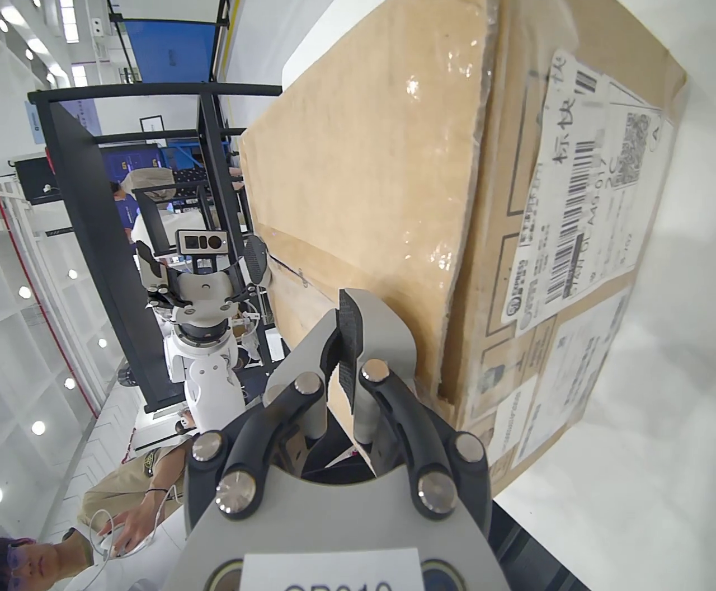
In this picture, how far from the camera is the white shipping label at pixel [587, 214] in cm?
Answer:
9.9
Say how far the white shipping label at pixel [587, 214] is from the spot at [584, 467]. Give it in cm.
Answer:
23.2
From this vantage point, how far off is the spot at [154, 159] in cm?
Answer:
279.7
what is distance of the spot at [583, 350] to the camera
Give it in cm.
Answer:
14.7
Give an estimate of the distance between the spot at [288, 454] and the spot at [583, 350]. Give it in cm.
Answer:
16.4
